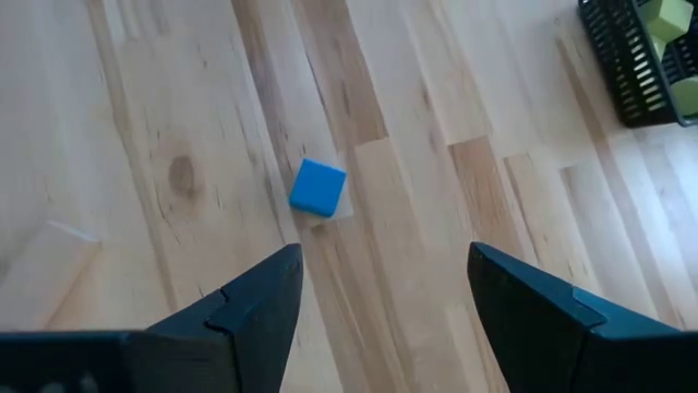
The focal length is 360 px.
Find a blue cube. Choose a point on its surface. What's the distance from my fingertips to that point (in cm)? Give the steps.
Where the fingertips would meet: at (390, 258), depth ≈ 10.9 cm
Blue cube: at (317, 187), depth ≈ 23.3 cm
Ahead = object depth − fingertip depth = 23.3 − 10.9 = 12.4 cm
Right of the fingertips ≈ -3.6 cm
Down from the fingertips ≈ -2.5 cm
Total distance = √(ahead² + right² + down²) = √(12.4² + (-3.6)² + (-2.5)²) = 13.2 cm
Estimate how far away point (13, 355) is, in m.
0.036
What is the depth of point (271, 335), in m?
0.078
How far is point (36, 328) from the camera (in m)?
0.210
